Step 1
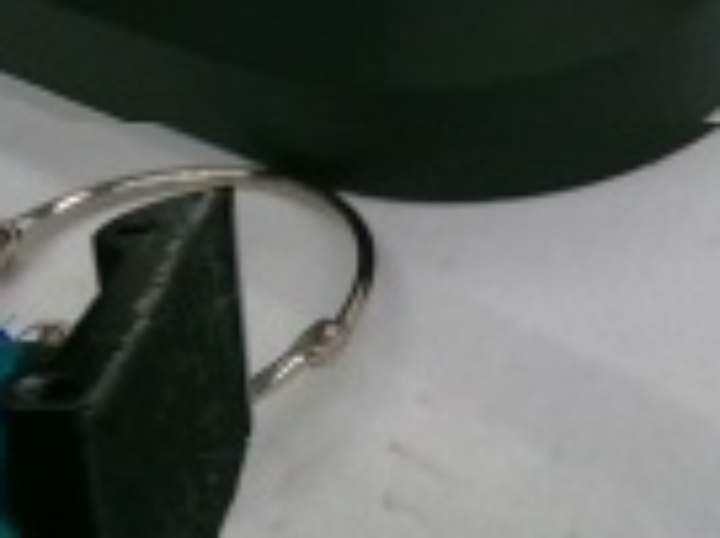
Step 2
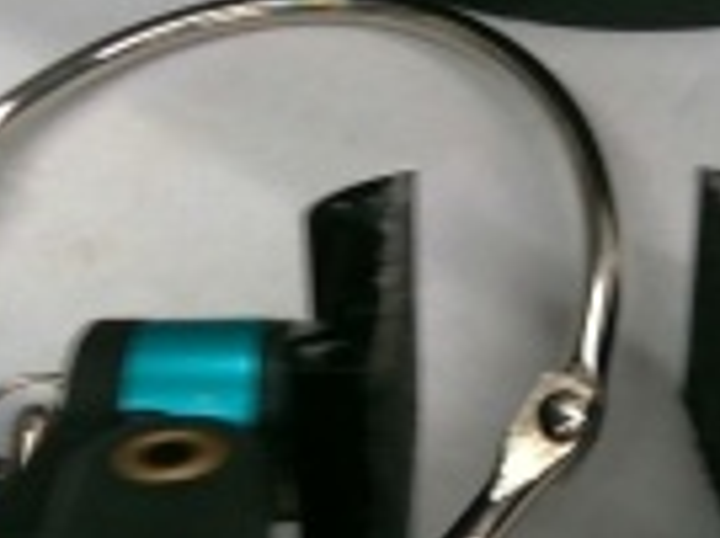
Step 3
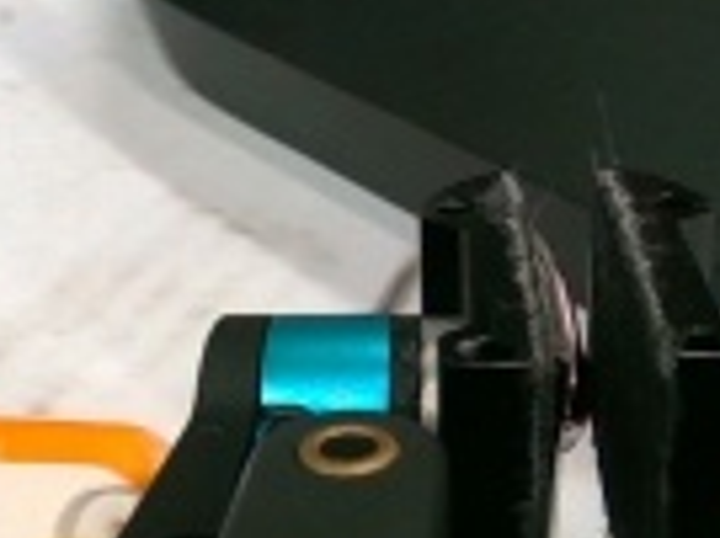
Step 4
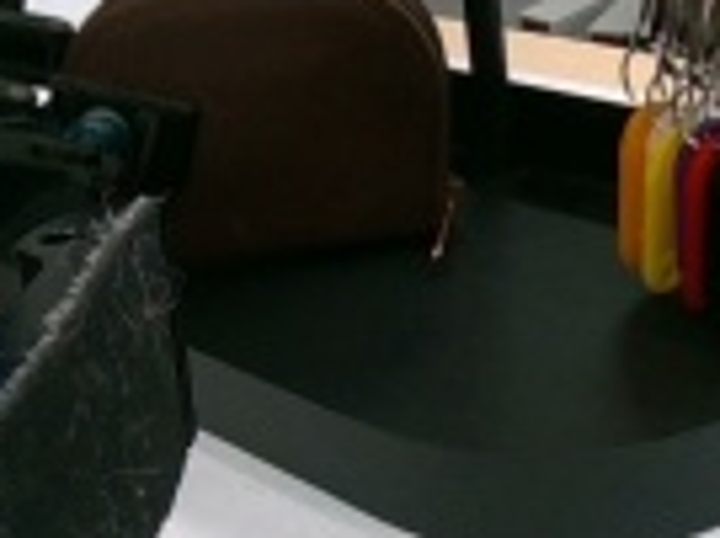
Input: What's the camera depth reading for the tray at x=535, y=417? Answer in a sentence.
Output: The distance from the camera to the tray at x=535, y=417 is 0.282 meters.
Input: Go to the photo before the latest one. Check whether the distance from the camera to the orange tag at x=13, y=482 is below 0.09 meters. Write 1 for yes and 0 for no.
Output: 0
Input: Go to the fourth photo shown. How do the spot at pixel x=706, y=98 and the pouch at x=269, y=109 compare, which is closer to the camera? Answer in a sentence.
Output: Weighing the spot at pixel x=706, y=98 against the pouch at x=269, y=109 for camera distance, the nearer is the spot at pixel x=706, y=98.
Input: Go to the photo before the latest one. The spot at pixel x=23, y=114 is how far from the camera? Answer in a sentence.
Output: Seen from the camera, the spot at pixel x=23, y=114 lies at a depth of 0.298 meters.
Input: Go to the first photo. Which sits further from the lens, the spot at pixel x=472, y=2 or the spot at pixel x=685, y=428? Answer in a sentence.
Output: In terms of distance to the camera, between the spot at pixel x=685, y=428 and the spot at pixel x=472, y=2 the larger belongs to the spot at pixel x=472, y=2.
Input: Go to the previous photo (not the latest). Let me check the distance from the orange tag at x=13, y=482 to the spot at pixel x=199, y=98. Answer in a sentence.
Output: The distance of the orange tag at x=13, y=482 from the spot at pixel x=199, y=98 is about 0.112 meters.
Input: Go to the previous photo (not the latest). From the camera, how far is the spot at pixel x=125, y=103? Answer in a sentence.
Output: The camera sees the spot at pixel x=125, y=103 at a depth of 0.290 meters.
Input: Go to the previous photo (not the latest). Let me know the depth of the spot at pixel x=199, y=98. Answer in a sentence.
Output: Relative to the camera, the spot at pixel x=199, y=98 sits at a depth of 0.283 meters.
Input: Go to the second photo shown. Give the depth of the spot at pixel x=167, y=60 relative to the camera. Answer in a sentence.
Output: The estimated depth of the spot at pixel x=167, y=60 from the camera is 0.148 meters.
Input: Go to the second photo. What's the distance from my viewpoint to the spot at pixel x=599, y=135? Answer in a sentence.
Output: By my estimate, the spot at pixel x=599, y=135 is 0.125 meters from the camera.
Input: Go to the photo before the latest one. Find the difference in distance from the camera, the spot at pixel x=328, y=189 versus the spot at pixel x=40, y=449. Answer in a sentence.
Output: Along the optical axis, the spot at pixel x=328, y=189 is offset behind the spot at pixel x=40, y=449 by 0.046 meters.
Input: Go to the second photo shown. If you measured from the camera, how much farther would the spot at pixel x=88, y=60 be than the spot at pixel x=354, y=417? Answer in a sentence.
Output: The additional distance from the camera to the spot at pixel x=88, y=60, beyond the spot at pixel x=354, y=417, is 0.070 meters.
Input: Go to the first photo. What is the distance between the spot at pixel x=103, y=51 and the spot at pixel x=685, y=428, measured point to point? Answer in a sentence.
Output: The spot at pixel x=103, y=51 and the spot at pixel x=685, y=428 sit about 0.149 meters from each other.
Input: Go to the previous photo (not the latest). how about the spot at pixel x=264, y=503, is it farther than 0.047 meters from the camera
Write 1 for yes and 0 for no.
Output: 1
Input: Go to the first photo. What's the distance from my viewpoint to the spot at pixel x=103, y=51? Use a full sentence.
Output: The distance between the camera and the spot at pixel x=103, y=51 comes out to 0.260 meters.
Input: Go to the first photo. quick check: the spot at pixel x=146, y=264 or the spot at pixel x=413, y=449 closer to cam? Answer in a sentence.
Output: Comparing the spot at pixel x=146, y=264 with the spot at pixel x=413, y=449, the nearer to the camera is the spot at pixel x=146, y=264.
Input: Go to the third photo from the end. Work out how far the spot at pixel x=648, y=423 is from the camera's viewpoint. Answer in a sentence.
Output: The distance between the lens and the spot at pixel x=648, y=423 is 0.109 meters.
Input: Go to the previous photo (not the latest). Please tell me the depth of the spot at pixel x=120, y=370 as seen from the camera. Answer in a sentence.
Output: Measured from the camera, the spot at pixel x=120, y=370 is 0.231 meters away.
